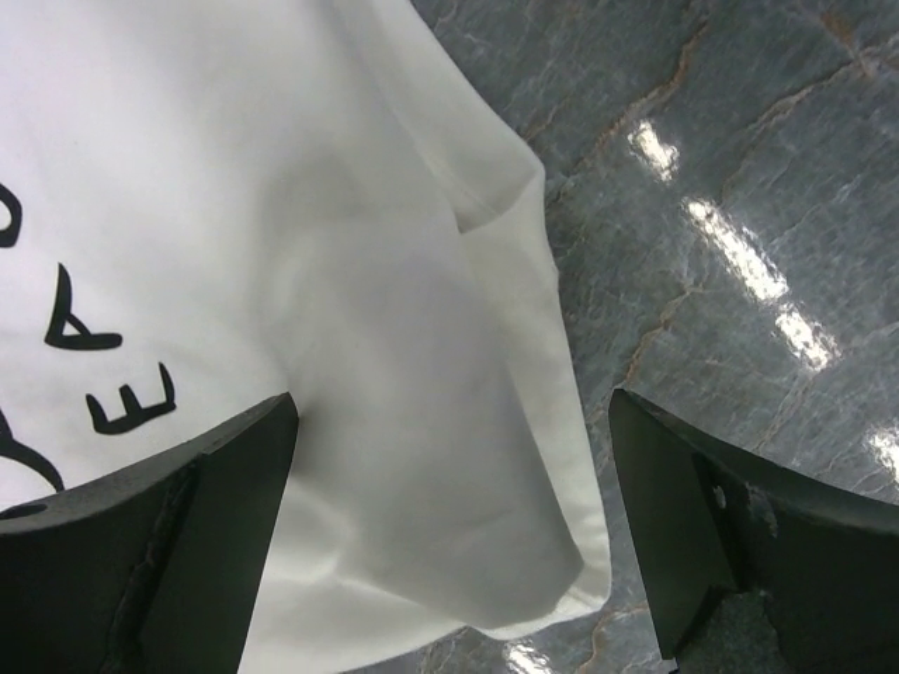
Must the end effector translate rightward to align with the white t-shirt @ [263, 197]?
No
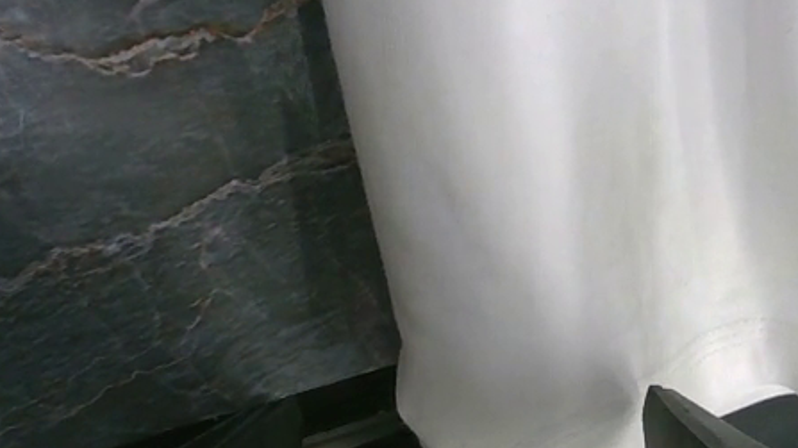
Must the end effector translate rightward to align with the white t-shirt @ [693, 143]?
Yes
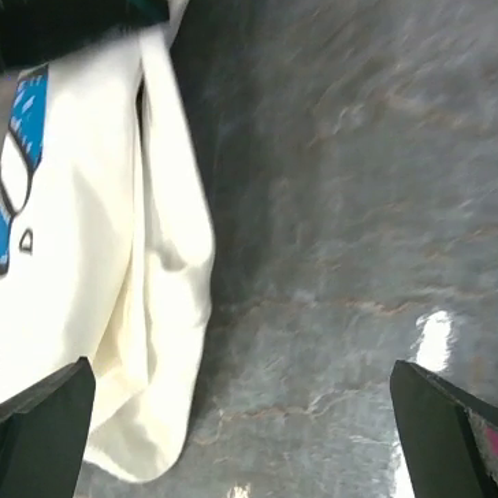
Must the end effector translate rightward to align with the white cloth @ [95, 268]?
No
